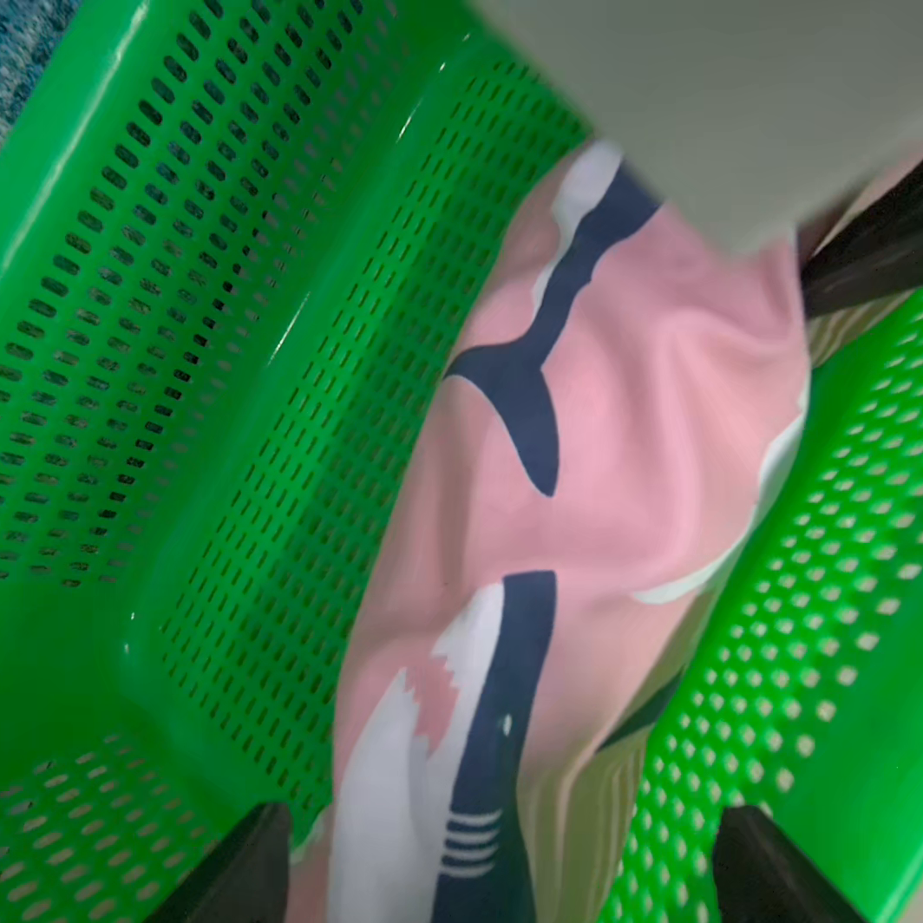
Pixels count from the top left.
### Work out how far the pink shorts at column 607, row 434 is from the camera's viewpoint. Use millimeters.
107 mm

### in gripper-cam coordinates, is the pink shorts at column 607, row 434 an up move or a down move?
up

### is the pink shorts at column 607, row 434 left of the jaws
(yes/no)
no

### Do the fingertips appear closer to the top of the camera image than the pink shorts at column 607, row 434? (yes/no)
no

